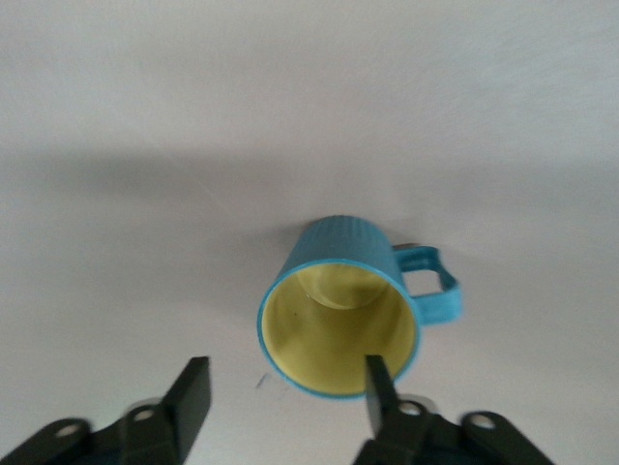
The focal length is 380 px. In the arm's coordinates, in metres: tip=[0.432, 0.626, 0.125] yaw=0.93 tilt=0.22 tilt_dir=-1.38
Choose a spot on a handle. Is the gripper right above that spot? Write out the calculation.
Handle: pixel (439, 307)
Spot straight below the gripper: (318, 273)
Offset right in the image ≈ 0.076 m
Offset up in the image ≈ 0.000 m
Image right, in the arm's axes = (cos(yaw), sin(yaw)) = (cos(0.93), sin(0.93)) = (0.598, 0.802)
Image up, in the arm's axes = (-sin(yaw), cos(yaw)) = (-0.802, 0.598)
Move = offset right × image right + offset up × image up = 0.076 × (0.598, 0.802) + 0.000 × (-0.802, 0.598) = (0.045, 0.061) m
New position = tip + move = (0.432, 0.626) + (0.045, 0.061) = (0.477, 0.687) m
Distance to move = √(0.045² + 0.061²) = 0.076 m
Lined up (within 0.02 m)? 0.076 ≥ 0.02, so no
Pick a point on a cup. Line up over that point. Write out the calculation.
Cup: pixel (338, 305)
Spot straight below the gripper: (318, 273)
Offset right in the image ≈ 0.014 m
Offset up in the image ≈ -0.024 m
Image right, in the arm's axes = (cos(yaw), sin(yaw)) = (cos(0.93), sin(0.93)) = (0.598, 0.802)
Image up, in the arm's axes = (-sin(yaw), cos(yaw)) = (-0.802, 0.598)
Move = offset right × image right + offset up × image up = 0.014 × (0.598, 0.802) + (-0.024) × (-0.802, 0.598) = (0.028, -0.003) m
New position = tip + move = (0.432, 0.626) + (0.028, -0.003) = (0.460, 0.623) m
Distance to move = √(0.028² + (-0.003)²) = 0.028 m
Lined up to begin with (within 0.02 m)? 0.028 ≥ 0.02, so no
